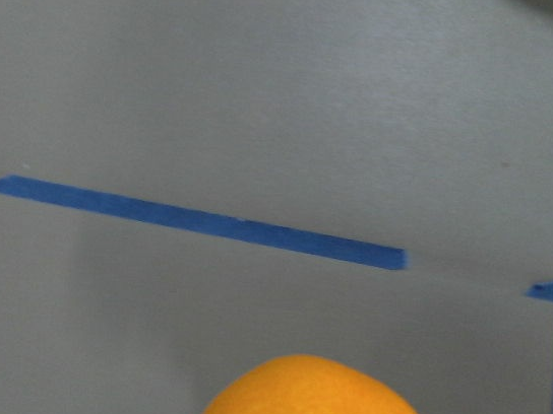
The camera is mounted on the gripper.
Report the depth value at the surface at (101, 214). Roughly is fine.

Roughly 21 centimetres.

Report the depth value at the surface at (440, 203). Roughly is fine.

Roughly 21 centimetres.

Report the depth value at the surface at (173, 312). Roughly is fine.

Roughly 20 centimetres.

